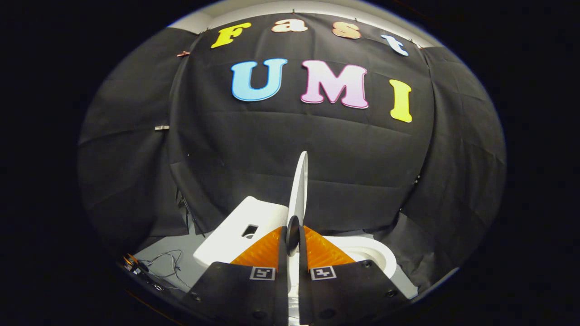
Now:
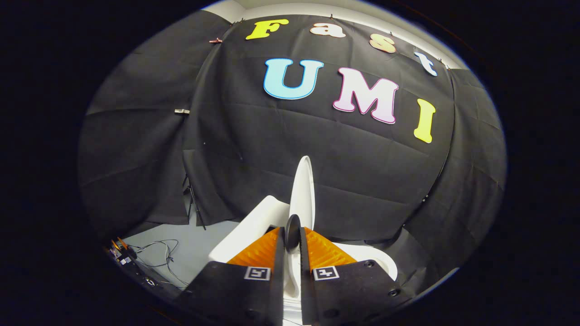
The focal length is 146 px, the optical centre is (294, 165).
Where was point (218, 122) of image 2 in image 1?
[197, 132]
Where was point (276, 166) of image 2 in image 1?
[257, 167]
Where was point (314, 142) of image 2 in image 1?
[288, 139]
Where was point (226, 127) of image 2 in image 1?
[204, 136]
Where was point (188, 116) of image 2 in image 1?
[168, 131]
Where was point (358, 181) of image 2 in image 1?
[341, 171]
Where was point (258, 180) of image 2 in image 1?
[243, 183]
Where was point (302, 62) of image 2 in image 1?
[265, 62]
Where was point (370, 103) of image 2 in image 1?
[339, 91]
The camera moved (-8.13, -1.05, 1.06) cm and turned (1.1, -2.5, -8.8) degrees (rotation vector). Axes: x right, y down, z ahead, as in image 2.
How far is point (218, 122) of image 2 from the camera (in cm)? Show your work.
In image 1: (197, 132)
Lens distortion: too large to triangulate
Depth by eye ~ 84.2 cm
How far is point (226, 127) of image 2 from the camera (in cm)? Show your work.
In image 1: (204, 136)
Lens distortion: too large to triangulate
Depth by eye ~ 84.0 cm
